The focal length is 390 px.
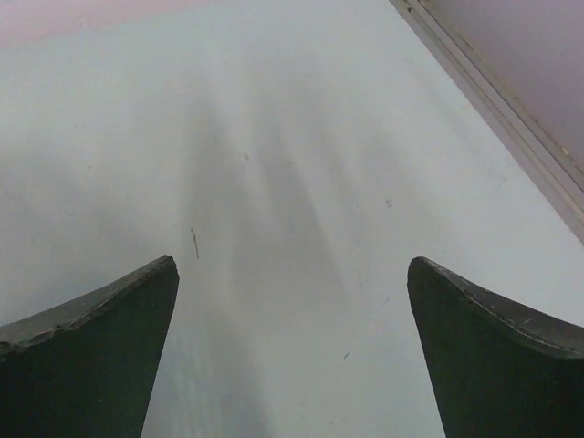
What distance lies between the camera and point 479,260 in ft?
0.83

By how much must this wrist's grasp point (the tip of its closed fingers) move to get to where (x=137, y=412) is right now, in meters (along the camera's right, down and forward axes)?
(-0.044, 0.038, -0.037)

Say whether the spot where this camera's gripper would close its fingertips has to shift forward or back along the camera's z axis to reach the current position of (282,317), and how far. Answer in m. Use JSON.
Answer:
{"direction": "forward", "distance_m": 0.093}

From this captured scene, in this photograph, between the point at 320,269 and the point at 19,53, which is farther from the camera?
the point at 19,53

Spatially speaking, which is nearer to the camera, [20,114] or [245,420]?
[245,420]

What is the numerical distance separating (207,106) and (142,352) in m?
0.28

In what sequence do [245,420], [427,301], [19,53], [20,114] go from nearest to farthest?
[427,301], [245,420], [20,114], [19,53]

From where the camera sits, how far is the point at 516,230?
0.864ft

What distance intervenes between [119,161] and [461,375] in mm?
306

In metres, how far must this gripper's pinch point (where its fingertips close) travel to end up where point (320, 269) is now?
0.11

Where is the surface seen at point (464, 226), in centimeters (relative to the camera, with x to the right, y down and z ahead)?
(11.8, 0.5, 26.8)

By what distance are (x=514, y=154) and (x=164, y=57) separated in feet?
1.13

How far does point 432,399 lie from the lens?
0.691ft

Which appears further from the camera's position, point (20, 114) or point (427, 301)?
point (20, 114)

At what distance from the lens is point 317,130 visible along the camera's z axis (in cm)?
33.0

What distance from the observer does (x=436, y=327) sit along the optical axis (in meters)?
0.12

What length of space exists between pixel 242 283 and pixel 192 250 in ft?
0.15

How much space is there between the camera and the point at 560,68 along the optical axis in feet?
1.06

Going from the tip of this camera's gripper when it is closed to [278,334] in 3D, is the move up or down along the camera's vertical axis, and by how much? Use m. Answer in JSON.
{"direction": "down", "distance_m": 0.051}

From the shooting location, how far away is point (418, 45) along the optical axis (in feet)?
1.27

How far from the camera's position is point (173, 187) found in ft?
1.00

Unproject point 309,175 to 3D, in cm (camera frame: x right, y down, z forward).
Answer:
(1.4, -3.3, 30.3)

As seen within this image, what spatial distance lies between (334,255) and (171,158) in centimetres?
16.0

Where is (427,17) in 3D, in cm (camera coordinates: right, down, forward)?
(15.0, -22.3, 43.2)

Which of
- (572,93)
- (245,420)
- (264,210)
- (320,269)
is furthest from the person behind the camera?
(572,93)

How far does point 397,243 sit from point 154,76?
0.950ft

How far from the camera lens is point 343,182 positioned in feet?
0.97
